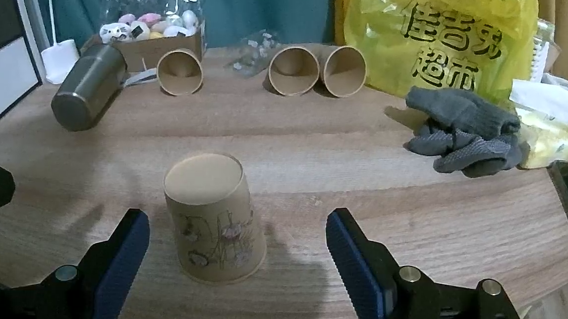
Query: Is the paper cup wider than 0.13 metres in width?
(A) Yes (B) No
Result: (B) No
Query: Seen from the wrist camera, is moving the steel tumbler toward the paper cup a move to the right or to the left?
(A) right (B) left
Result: (A) right
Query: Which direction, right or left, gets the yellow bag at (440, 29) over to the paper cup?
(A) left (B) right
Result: (A) left
